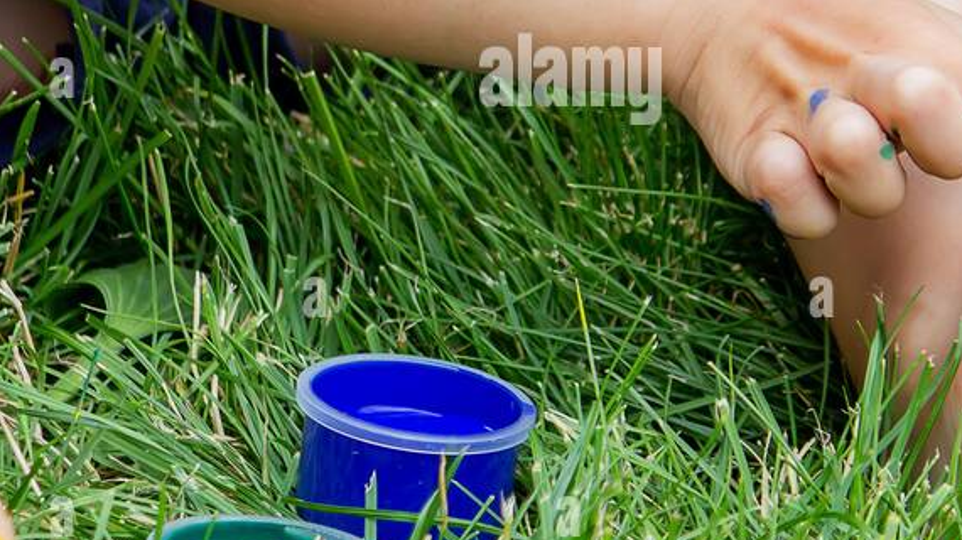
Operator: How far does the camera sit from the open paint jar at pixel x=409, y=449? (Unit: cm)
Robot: It's roughly 82.7 centimetres from the lens.
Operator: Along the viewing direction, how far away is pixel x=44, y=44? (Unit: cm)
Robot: Estimated at 98.6 centimetres.
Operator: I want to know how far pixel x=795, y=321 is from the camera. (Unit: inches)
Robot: It's about 37.4 inches away.
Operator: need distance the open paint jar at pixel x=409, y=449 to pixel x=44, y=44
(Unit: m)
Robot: About 0.222 metres apart.
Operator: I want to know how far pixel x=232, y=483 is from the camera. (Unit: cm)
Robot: It's 87.0 centimetres away.
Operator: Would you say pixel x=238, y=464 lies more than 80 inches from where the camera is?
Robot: No.
